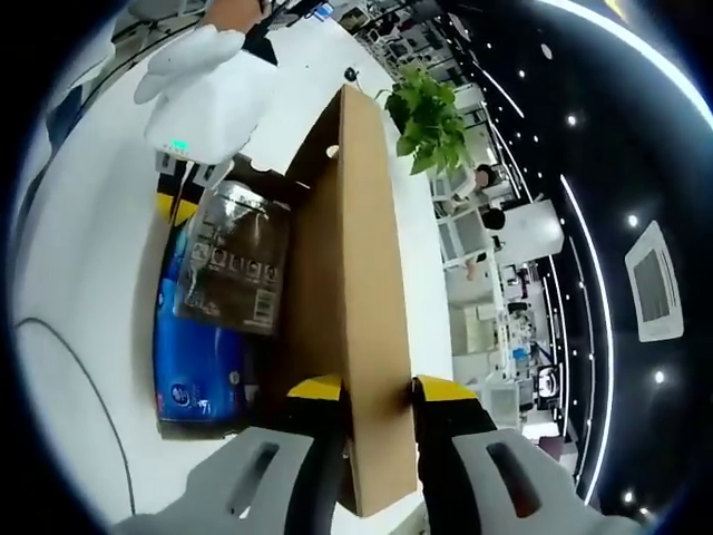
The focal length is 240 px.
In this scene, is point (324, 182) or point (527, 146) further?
point (527, 146)

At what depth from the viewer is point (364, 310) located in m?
0.102

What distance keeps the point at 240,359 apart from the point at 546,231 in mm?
6120

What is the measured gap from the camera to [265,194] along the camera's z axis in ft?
0.885

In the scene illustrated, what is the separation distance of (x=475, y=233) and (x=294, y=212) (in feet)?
7.420

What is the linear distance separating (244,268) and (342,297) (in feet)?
0.572

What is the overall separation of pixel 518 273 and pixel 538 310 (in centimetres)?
105.6

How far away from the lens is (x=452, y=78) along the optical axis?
471.8 centimetres

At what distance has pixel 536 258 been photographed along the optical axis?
4.659 metres

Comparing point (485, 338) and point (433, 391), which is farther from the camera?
point (485, 338)

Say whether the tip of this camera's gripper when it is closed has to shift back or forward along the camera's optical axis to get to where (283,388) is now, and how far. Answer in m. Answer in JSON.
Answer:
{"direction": "forward", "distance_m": 0.086}

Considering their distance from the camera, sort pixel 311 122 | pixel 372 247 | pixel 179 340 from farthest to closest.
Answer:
pixel 311 122 → pixel 179 340 → pixel 372 247

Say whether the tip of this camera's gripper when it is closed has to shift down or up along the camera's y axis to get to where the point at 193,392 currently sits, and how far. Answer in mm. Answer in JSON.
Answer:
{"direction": "down", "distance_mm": 55}

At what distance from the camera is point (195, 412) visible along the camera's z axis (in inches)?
5.47

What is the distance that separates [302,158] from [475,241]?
2297 mm

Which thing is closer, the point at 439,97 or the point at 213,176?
the point at 213,176

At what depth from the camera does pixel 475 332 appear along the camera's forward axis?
3.569 m

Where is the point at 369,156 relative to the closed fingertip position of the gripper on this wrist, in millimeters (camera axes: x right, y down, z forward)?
(-13, -128, 10)

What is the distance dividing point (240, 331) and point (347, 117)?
8.50 inches

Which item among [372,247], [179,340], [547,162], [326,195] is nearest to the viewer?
[372,247]

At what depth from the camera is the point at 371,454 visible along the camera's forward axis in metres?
0.078

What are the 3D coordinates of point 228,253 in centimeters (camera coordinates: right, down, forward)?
(-14.8, -1.8, 21.1)

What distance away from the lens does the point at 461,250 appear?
231.4 cm

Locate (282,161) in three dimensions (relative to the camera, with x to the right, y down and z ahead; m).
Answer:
(-0.165, -0.203, 0.378)

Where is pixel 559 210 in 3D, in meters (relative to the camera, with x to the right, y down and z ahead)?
(4.396, -1.424, 4.075)

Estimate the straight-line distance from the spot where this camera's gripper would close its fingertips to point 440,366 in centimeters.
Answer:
71.3

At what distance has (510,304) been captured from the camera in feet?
14.890
